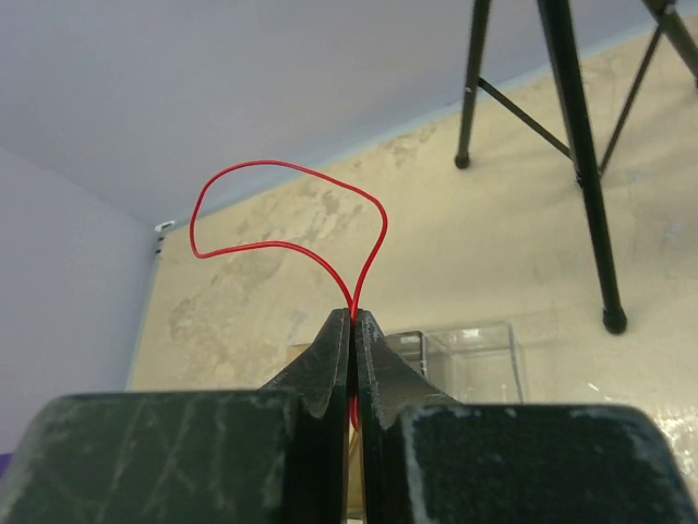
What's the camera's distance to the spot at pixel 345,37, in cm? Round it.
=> ~53 centimetres
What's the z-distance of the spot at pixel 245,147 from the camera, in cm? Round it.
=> ~69 centimetres
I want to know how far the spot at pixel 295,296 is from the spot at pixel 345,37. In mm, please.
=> ~339 millimetres
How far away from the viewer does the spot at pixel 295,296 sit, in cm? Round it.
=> ~59 centimetres
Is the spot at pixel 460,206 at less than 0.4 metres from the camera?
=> no
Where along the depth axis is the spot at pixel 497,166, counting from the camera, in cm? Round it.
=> ~51 centimetres
